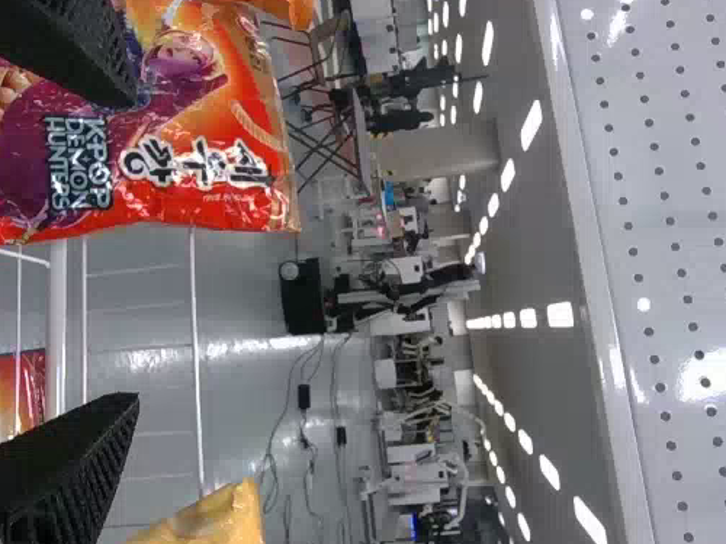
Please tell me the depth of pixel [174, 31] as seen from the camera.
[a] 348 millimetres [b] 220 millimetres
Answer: a
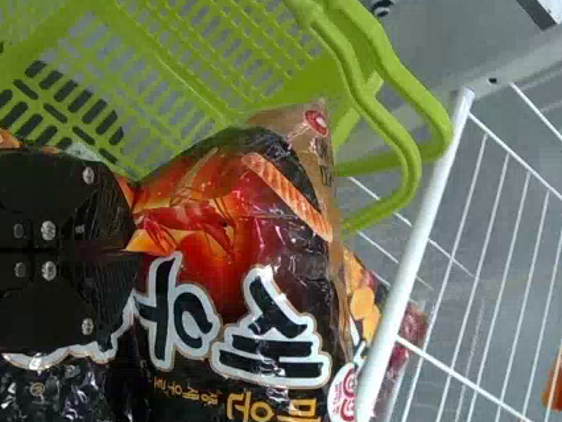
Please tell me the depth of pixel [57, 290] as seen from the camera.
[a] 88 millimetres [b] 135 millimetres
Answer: b
